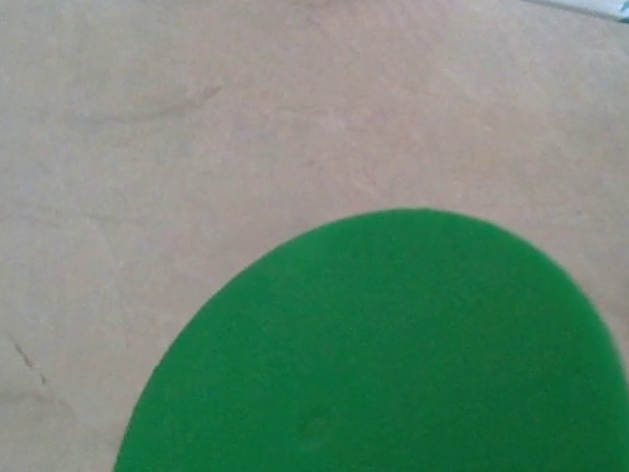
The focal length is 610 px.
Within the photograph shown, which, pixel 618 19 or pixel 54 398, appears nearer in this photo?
pixel 54 398

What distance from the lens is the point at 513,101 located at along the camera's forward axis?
0.938 feet

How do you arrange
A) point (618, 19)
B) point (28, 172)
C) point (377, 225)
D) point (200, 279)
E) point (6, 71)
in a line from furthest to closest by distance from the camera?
point (618, 19) > point (6, 71) > point (28, 172) > point (200, 279) > point (377, 225)

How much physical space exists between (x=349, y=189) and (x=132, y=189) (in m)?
0.084

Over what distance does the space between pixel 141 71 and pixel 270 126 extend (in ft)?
0.212

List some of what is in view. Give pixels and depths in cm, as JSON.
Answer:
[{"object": "green-capped bottle", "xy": [380, 432], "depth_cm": 4.9}]

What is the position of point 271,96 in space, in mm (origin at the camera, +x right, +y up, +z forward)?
(-18, 61, 275)

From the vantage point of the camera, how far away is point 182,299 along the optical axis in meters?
0.212

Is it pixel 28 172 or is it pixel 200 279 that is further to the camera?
pixel 28 172

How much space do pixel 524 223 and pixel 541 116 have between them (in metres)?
0.066

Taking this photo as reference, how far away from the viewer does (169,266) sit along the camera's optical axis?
0.720 ft

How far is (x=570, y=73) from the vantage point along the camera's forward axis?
11.88 inches

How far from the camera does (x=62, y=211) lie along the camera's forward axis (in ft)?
0.756

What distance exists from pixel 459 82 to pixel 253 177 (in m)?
0.114

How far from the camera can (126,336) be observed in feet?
0.665

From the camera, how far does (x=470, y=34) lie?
1.026 ft

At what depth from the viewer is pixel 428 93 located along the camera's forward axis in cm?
28.4

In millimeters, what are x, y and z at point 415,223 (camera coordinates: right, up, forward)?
(10, 1, 58)
